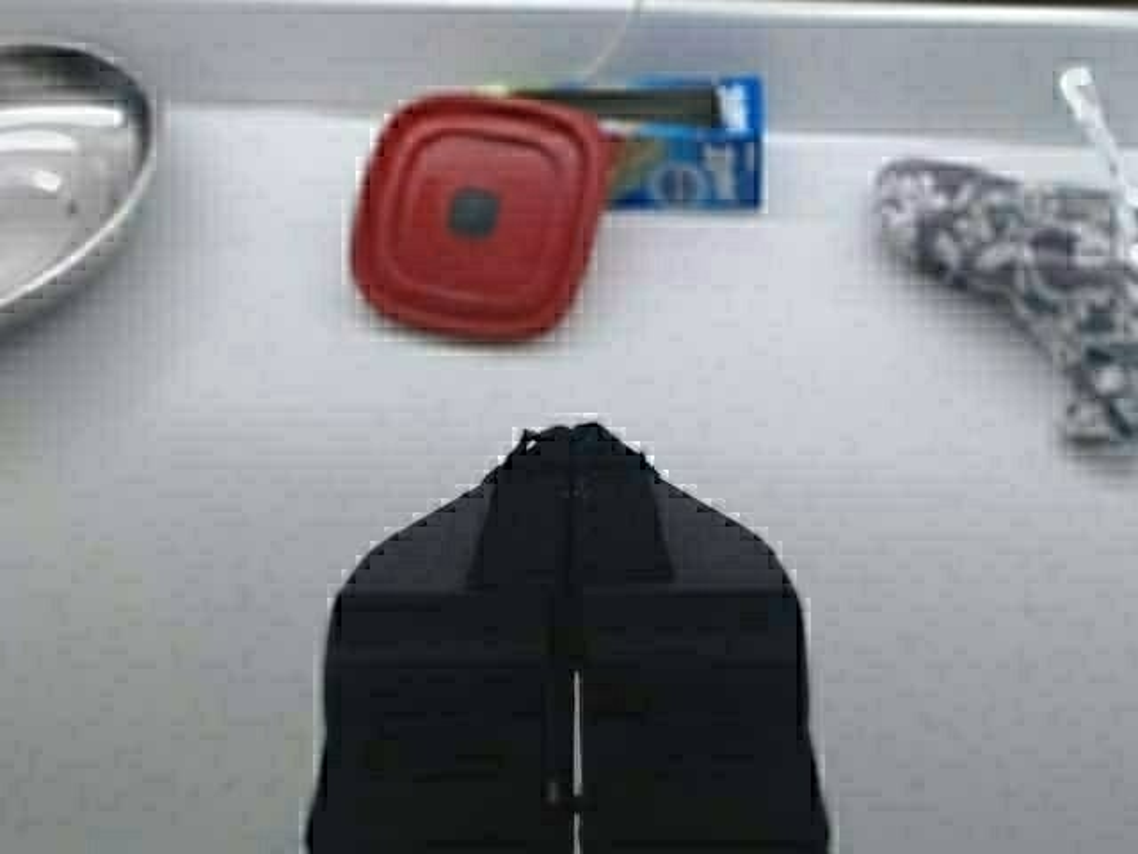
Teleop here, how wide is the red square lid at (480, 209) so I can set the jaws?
Approx. 0.133 meters

